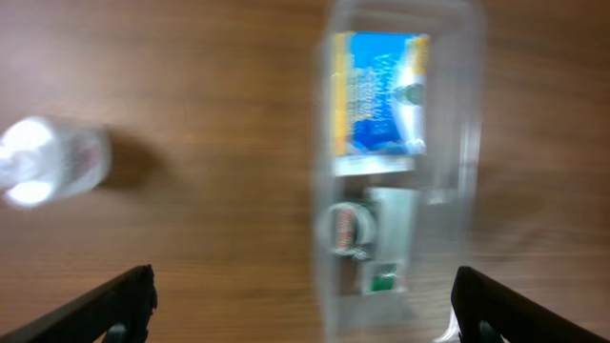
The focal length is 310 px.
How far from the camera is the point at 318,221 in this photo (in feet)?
1.18

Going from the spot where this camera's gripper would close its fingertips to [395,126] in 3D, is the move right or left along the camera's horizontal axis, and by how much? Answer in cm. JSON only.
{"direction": "right", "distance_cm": 8.4}

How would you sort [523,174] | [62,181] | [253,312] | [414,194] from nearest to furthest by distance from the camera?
[62,181]
[253,312]
[414,194]
[523,174]

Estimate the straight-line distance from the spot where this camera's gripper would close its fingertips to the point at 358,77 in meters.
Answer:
0.22

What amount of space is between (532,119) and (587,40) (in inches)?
5.28

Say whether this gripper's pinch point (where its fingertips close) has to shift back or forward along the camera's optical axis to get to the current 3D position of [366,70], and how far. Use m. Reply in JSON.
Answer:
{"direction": "forward", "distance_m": 0.183}

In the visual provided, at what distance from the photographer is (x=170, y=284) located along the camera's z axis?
1.096ft

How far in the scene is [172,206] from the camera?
32.8 cm

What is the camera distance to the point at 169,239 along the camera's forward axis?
1.083ft

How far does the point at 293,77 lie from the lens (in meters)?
0.34

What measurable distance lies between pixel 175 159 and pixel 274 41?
0.541 feet

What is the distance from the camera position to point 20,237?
0.30 m

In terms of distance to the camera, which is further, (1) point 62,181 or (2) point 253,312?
(2) point 253,312

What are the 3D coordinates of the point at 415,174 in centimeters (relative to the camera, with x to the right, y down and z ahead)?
(13.5, 0.3, 38.1)

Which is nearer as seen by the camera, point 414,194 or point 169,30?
point 169,30

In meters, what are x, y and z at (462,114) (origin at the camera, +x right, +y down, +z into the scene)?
(0.198, -0.072, 0.387)

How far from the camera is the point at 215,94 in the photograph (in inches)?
12.86

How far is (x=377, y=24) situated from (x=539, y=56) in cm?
23.1

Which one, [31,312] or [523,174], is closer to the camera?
[31,312]

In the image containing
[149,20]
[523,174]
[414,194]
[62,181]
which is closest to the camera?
[62,181]

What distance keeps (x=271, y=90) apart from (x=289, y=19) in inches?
3.11

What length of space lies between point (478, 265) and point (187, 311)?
1.219ft

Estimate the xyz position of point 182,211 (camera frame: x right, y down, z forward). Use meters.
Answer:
(-0.132, 0.043, 0.331)

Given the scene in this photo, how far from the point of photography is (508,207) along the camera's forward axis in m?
0.41

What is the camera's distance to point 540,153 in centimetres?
41.6

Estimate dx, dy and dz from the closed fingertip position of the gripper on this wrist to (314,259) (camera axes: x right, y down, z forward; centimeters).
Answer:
(1.1, 6.9, 26.9)

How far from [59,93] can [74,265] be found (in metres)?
0.17
